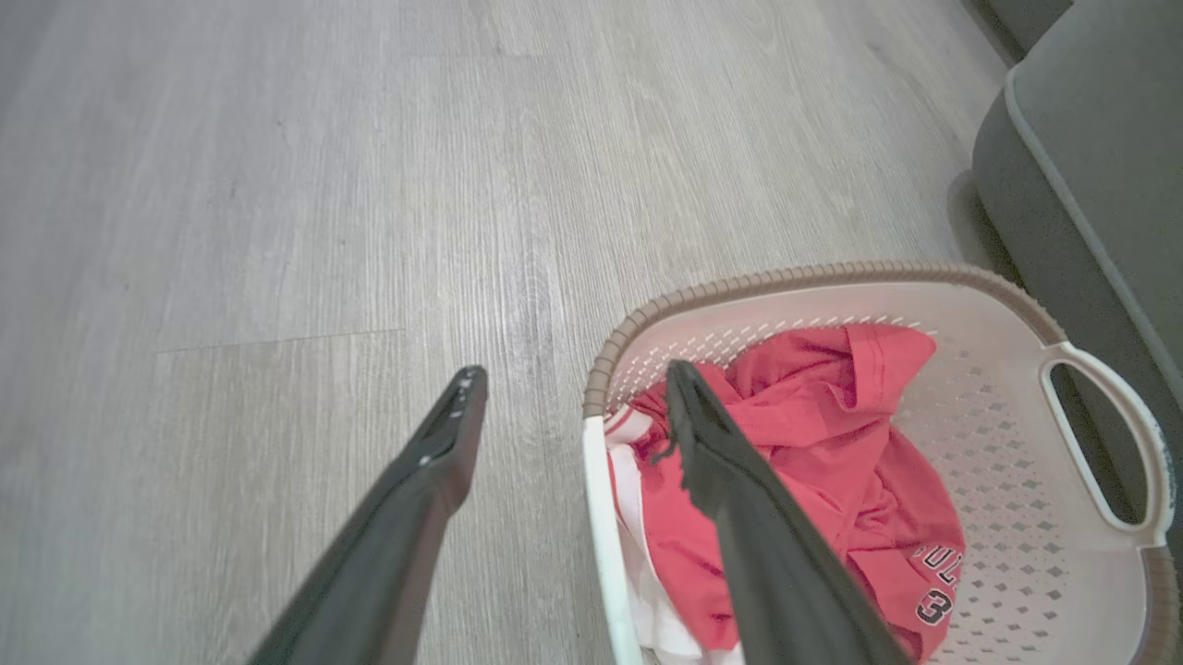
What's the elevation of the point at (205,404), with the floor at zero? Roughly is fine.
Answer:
Its height is 0.00 m.
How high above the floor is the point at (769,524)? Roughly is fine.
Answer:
Its height is 0.28 m.
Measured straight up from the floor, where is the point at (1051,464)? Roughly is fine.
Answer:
Its height is 0.12 m.
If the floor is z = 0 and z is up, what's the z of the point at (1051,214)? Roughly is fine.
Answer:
It's 0.11 m up.
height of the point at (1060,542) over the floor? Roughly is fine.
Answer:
It's 0.11 m up.
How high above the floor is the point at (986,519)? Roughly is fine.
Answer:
It's 0.07 m up.
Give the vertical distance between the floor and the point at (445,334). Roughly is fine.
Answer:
It's 0.00 m up.
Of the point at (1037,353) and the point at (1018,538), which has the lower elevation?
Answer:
It's the point at (1018,538).
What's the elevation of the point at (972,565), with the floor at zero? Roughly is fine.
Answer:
It's 0.06 m up.
